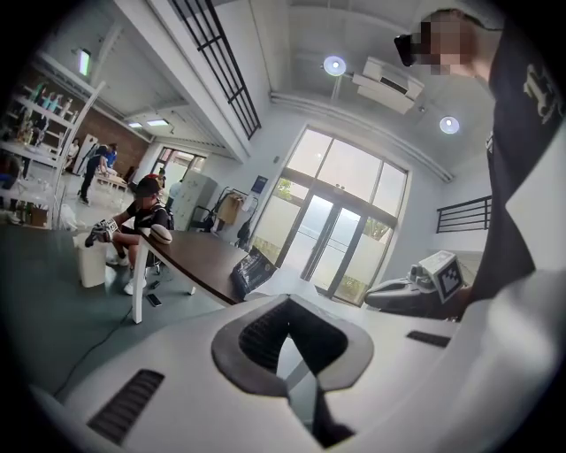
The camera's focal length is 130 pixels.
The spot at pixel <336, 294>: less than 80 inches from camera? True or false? False
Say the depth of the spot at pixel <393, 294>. 195 millimetres
